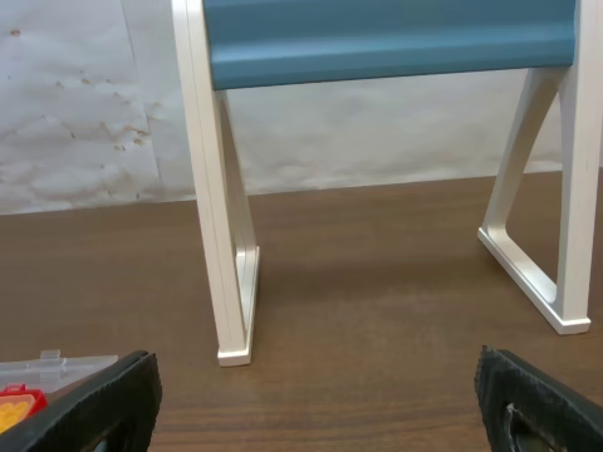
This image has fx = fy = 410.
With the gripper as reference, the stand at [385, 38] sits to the right.
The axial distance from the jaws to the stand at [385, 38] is 24.9 centimetres.
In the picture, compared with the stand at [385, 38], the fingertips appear lower.
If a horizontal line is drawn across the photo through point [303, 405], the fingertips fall above it.
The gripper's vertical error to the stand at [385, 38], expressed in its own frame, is 5.5 centimetres up.
